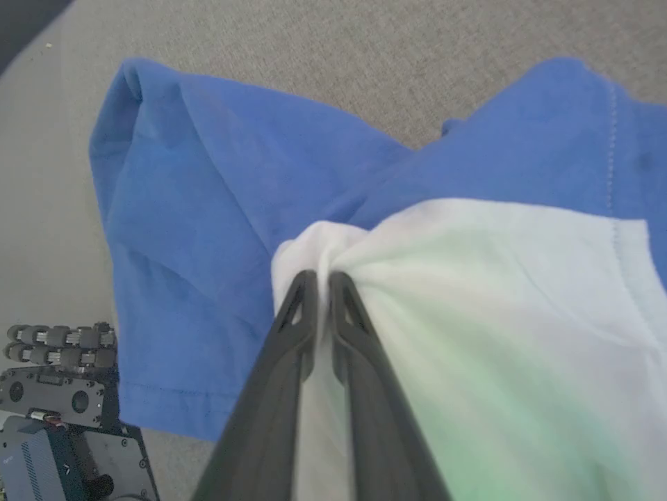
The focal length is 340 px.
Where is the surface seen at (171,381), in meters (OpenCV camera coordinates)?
(-0.066, 0.054, 0.136)

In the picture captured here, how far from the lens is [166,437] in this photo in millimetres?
153

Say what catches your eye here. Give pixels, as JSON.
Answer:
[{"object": "T-shirt", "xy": [490, 292]}]

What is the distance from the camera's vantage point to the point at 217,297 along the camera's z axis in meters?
0.132

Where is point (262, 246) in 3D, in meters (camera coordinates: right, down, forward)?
(-0.028, -0.001, 0.132)

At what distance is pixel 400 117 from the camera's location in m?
0.140

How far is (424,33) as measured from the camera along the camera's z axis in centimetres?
14.5

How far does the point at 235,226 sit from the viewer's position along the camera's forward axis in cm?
13.7

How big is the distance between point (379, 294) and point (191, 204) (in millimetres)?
92

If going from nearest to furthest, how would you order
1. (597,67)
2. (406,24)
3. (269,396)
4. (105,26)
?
(269,396), (597,67), (406,24), (105,26)

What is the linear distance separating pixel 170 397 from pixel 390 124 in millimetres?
143

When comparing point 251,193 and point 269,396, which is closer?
point 269,396

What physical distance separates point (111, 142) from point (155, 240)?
0.065 m

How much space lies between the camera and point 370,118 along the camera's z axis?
0.143 metres

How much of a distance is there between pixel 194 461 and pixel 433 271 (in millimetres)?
131

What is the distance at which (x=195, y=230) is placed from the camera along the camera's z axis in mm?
142

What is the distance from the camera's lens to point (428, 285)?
105 millimetres

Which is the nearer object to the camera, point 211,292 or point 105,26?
point 211,292
